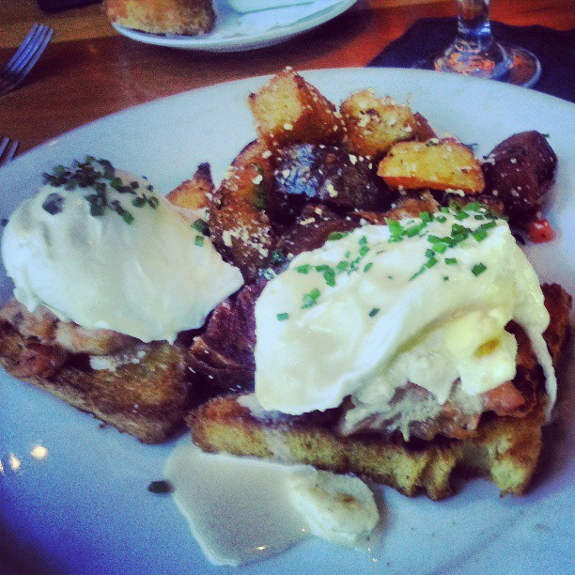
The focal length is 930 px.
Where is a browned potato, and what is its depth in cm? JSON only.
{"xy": [242, 221], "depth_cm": 31.4}
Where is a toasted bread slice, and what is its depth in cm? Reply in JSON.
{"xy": [381, 454], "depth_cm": 27.0}
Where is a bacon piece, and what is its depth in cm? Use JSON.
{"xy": [39, 361], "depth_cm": 30.5}
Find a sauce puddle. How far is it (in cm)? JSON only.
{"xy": [234, 504], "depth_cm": 27.3}
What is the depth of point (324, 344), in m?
0.257
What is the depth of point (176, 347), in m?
0.304
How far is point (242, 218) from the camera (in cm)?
31.5
